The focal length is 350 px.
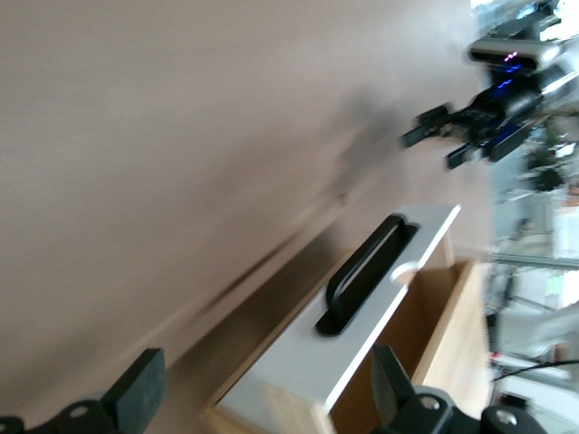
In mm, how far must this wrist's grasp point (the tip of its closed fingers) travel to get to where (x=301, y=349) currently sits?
139

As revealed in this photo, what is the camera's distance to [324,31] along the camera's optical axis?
548 millimetres

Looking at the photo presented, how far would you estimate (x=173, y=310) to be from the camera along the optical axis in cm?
35.5

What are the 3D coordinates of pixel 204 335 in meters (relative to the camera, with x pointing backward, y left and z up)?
(-0.385, 0.097, -0.127)

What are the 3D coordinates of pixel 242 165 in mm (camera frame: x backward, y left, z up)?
(-425, 60, 68)

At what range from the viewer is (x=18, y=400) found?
0.846ft

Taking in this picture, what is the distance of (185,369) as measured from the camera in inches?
14.50

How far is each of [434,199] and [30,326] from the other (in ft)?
3.091

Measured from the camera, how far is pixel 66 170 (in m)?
0.278

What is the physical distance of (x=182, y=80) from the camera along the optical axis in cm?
35.7

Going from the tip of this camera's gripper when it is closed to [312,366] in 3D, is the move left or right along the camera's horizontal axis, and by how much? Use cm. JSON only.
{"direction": "right", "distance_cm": 2.6}

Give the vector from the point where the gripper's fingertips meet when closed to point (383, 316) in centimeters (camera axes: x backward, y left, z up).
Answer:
(-13.6, -8.8, -1.9)

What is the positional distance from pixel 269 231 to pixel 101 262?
0.212m

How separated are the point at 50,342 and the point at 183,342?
124mm

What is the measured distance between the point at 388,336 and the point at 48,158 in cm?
45.7

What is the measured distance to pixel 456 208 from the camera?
0.451m

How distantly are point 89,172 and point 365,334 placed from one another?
0.874ft

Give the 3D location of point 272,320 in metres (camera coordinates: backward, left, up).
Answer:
(-0.472, 0.026, -0.134)

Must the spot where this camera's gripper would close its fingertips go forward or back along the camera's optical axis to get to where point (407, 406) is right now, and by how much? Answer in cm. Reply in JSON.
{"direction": "back", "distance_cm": 6.1}

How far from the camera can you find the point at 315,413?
0.242 metres

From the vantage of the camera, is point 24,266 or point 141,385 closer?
point 141,385

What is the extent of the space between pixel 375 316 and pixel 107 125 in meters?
0.285

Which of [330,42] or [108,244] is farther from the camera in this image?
[330,42]

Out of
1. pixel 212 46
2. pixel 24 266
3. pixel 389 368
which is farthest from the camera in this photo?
pixel 212 46

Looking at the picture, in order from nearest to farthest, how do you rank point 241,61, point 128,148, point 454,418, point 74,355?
point 454,418 < point 74,355 < point 128,148 < point 241,61

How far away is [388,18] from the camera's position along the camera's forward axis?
2.384 ft
